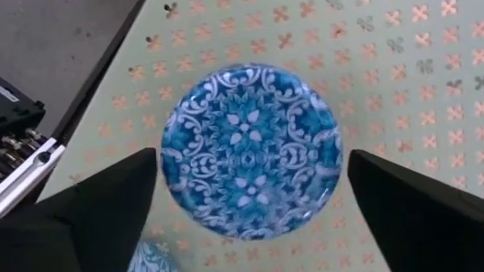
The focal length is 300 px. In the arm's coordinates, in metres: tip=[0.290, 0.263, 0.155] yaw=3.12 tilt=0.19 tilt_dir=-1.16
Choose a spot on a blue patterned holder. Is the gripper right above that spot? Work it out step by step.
Blue patterned holder: pixel (249, 150)
Going straight down, the gripper lands at: (257, 162)
Error right in the image ≈ -0.003 m
Error up in the image ≈ 0.009 m
Image right, in the arm's axes = (cos(yaw), sin(yaw)) = (cos(3.12), sin(3.12)) = (-1.000, 0.022)
Image up, in the arm's axes = (-sin(yaw), cos(yaw)) = (-0.022, -1.000)
Move = error right × image right + error up × image up = -0.003 × (-1.000, 0.022) + 0.009 × (-0.022, -1.000) = (0.003, -0.009) m
Target = tip + move = (0.290, 0.263) + (0.003, -0.009) = (0.293, 0.254) m
Length of the move = √(0.003² + (-0.009)²) = 0.009 m
Lined up (within 0.02 m)? 0.009 < 0.02, so yes
